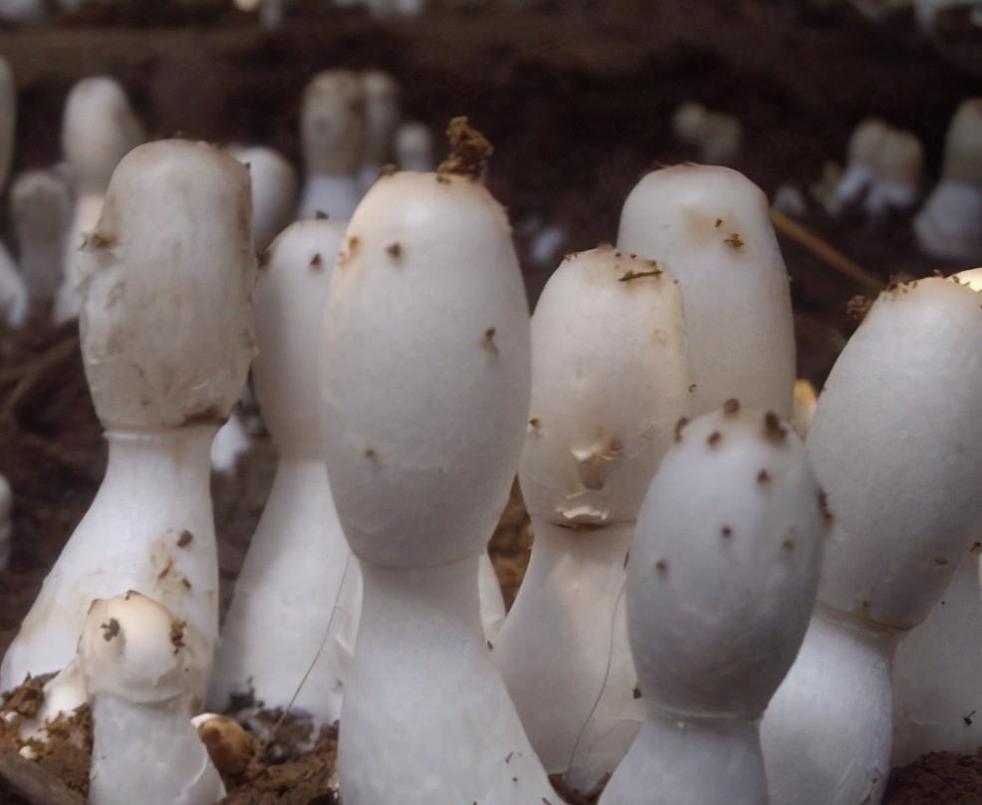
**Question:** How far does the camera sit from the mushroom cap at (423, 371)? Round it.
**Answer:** Depth: 31 centimetres.

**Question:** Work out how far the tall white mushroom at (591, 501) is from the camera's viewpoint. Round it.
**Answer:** Looks like 35 centimetres.

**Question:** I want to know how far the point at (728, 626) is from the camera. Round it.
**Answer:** Roughly 29 centimetres from the viewpoint.

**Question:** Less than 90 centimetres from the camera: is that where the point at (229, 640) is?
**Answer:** Yes.

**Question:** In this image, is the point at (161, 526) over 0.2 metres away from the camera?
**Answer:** Yes.

